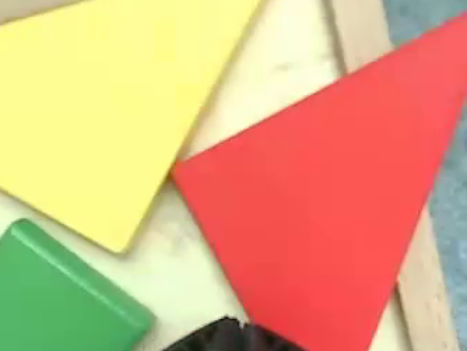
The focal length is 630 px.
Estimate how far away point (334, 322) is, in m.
0.13
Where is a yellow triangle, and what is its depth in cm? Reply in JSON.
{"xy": [62, 94], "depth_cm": 12.2}
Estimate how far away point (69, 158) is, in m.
0.12
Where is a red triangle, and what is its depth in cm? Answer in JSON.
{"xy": [327, 210], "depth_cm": 12.4}
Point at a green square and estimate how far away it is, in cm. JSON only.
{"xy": [38, 325], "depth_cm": 13.1}
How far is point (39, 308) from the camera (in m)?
0.13
